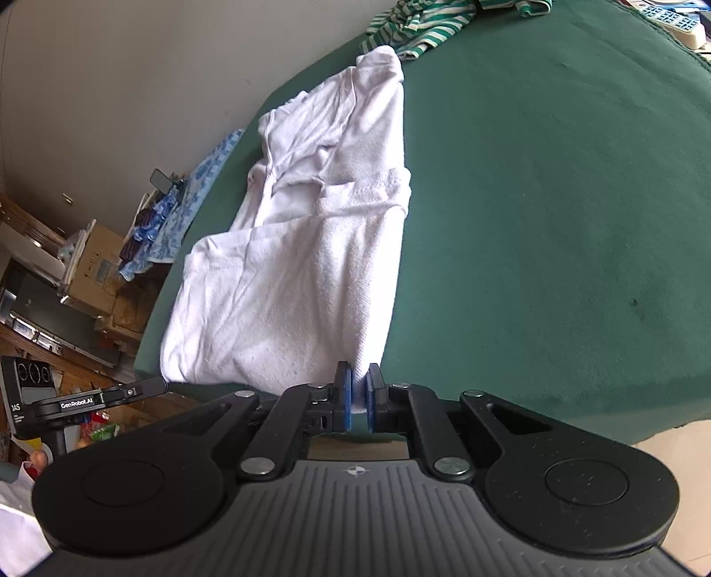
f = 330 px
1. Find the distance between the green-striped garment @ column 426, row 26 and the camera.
I'd say 34.2 cm.
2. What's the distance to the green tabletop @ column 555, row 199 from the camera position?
The depth is 15.6 cm.
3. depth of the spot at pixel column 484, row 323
Its depth is about 15.4 cm.
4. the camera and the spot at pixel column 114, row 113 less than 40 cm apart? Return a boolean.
false
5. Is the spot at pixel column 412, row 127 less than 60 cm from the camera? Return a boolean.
true
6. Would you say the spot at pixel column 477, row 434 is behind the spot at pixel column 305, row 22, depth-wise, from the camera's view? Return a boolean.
false
